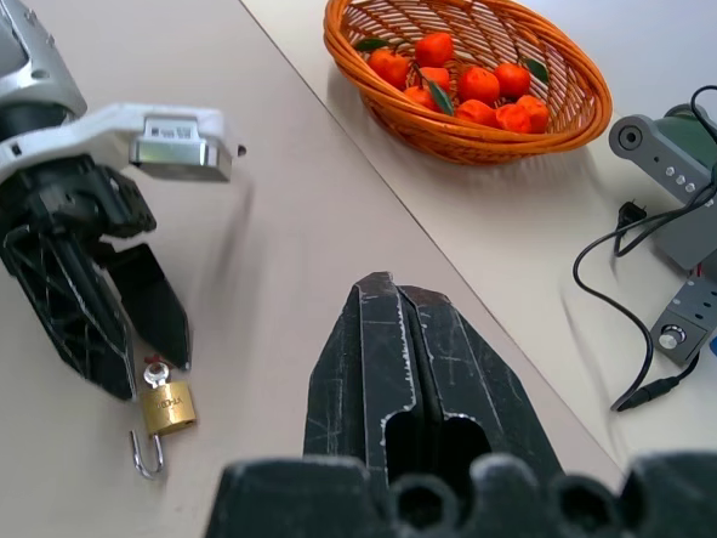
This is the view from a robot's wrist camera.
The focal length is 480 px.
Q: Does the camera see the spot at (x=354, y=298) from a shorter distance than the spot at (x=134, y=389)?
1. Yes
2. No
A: 1
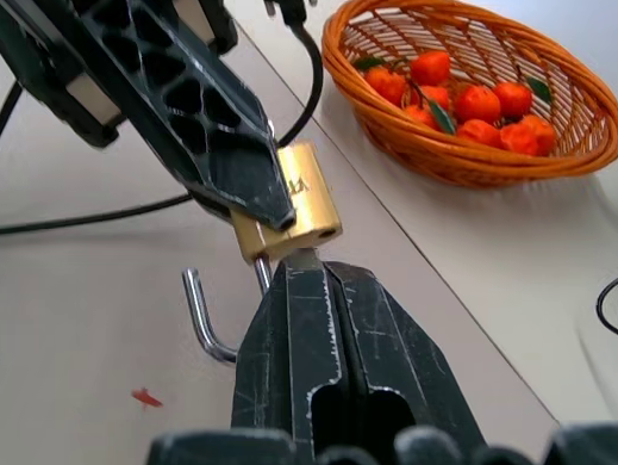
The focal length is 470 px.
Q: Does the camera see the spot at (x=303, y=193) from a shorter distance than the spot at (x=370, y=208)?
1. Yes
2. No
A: 1
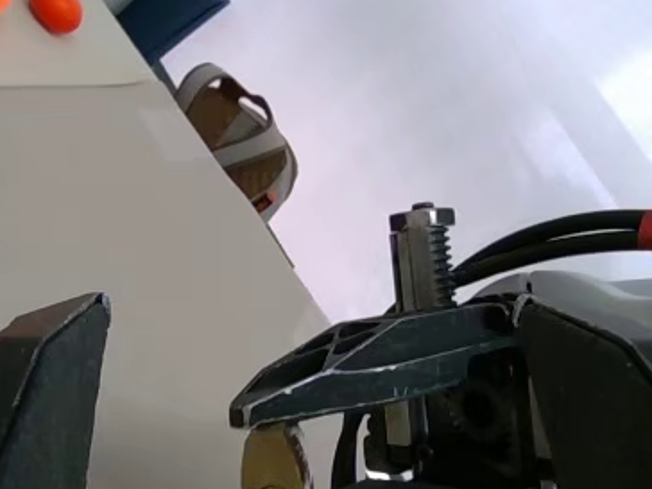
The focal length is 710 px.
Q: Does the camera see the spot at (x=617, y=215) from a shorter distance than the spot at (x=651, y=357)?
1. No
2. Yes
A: 1
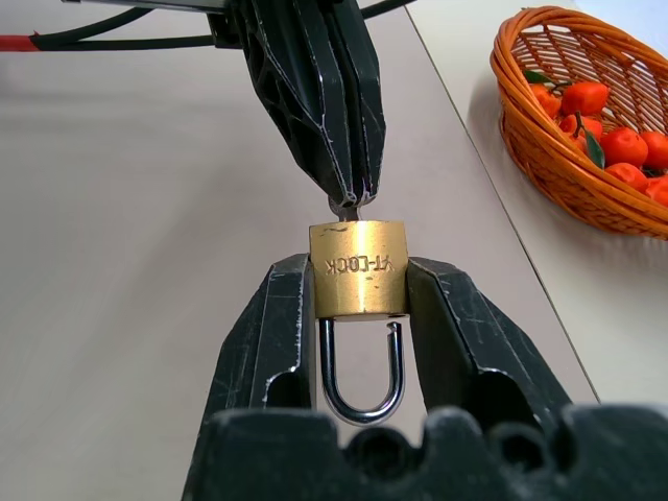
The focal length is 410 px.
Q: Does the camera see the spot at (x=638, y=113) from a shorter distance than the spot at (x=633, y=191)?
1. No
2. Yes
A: 1
